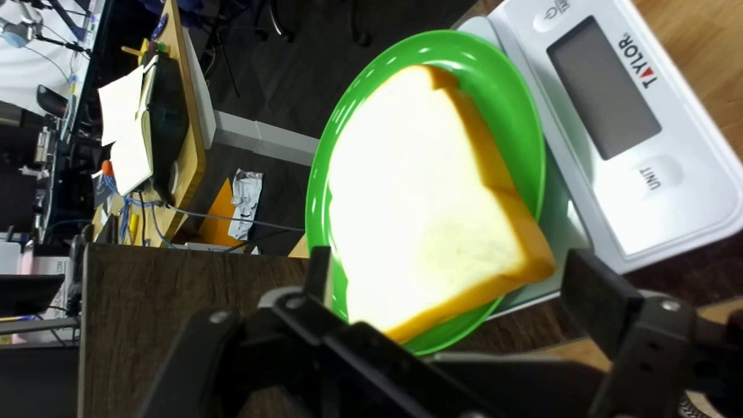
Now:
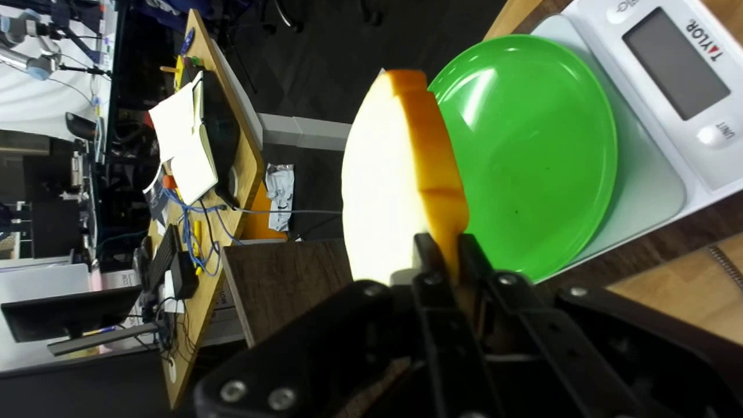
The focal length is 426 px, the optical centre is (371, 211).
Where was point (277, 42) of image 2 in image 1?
[267, 49]
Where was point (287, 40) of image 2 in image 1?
[277, 48]
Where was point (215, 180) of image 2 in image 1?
[149, 172]
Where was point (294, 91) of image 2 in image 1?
[275, 99]
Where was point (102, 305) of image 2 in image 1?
[16, 291]
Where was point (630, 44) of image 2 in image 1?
[554, 59]
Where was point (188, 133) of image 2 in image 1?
[131, 118]
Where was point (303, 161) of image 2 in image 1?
[273, 172]
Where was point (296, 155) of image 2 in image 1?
[267, 165]
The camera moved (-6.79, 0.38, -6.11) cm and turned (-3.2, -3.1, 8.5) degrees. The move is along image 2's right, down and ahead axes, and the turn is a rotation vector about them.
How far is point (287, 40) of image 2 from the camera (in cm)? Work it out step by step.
Same point in image 1: (277, 48)
Lens distortion: small
Corrected for the turn = (277, 48) rotated by (3.2, 3.1, -8.5) degrees = (274, 37)
Disparity in x = 274 - 287 = -13 px
Pixels from centre = 274 - 371 = -97 px
Depth = (focal length × move right - pixels from centre × move ahead) / disparity = (426 × (-6.79) - (-97) × (-6.11)) / (-13) = (-2892.54 - 592.67) / (-13) = -3485.21 / (-13) = 268.1 cm
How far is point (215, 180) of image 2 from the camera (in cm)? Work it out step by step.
Same point in image 1: (149, 172)
Lens distortion: small
Corrected for the turn = (149, 172) rotated by (3.2, 3.1, -8.5) degrees = (172, 180)
Disparity in x = 172 - 215 = -43 px
Pixels from centre = 172 - 371 = -199 px
Depth = (focal length × move right - pixels from centre × move ahead) / disparity = (426 × (-6.79) - (-199) × (-6.11)) / (-43) = (-2892.54 - 1215.89) / (-43) = -4108.43 / (-43) = 95.5 cm
